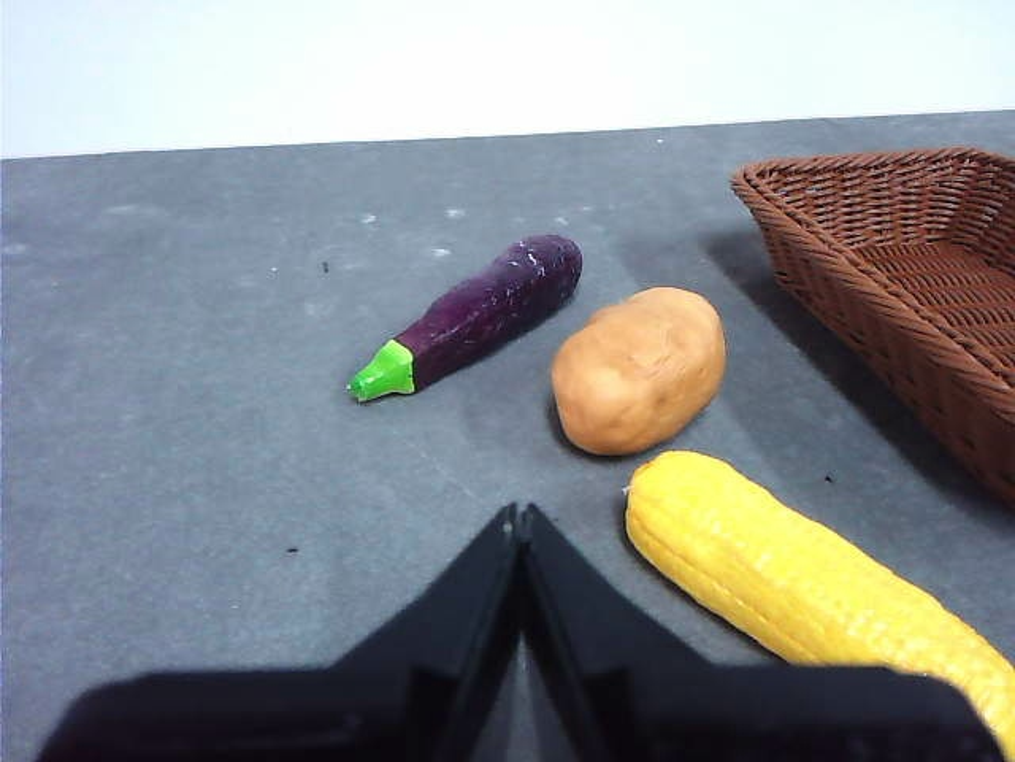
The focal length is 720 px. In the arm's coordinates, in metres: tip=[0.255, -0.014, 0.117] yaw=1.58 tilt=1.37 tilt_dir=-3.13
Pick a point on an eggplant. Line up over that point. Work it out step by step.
Eggplant: at (476, 311)
Going straight down, the gripper lands: below the picture
Offset right in the picture ≈ -0.022 m
Offset up in the picture ≈ 0.232 m
Picture right, in the arm's axes = (cos(yaw), sin(yaw)) = (cos(1.58), sin(1.58)) = (-0.009, 1.000)
Picture up, in the arm's axes = (-sin(yaw), cos(yaw)) = (-1.000, -0.009)
Move = offset right * picture right + offset up * picture up = -0.022 * (-0.009, 1.000) + 0.232 * (-1.000, -0.009) = (-0.232, -0.024) m
Target = tip + move = (0.255, -0.014) + (-0.232, -0.024) = (0.023, -0.038) m
Distance to move = sqrt((-0.232)^2 + (-0.024)^2) = 0.233 m
Lined up already (within 0.02 m)? 0.233 >= 0.02, so no
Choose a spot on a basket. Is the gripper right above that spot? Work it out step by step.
Basket: at (904, 262)
Going straight down, the gripper lands: below the picture
Offset right in the picture ≈ 0.244 m
Offset up in the picture ≈ 0.332 m
Picture right, in the arm's axes = (cos(yaw), sin(yaw)) = (cos(1.58), sin(1.58)) = (-0.009, 1.000)
Picture up, in the arm's axes = (-sin(yaw), cos(yaw)) = (-1.000, -0.009)
Move = offset right * picture right + offset up * picture up = 0.244 * (-0.009, 1.000) + 0.332 * (-1.000, -0.009) = (-0.334, 0.241) m
Target = tip + move = (0.255, -0.014) + (-0.334, 0.241) = (-0.079, 0.227) m
Distance to move = sqrt((-0.334)^2 + 0.241^2) = 0.412 m
Lined up (within 0.02 m)? 0.412 >= 0.02, so no
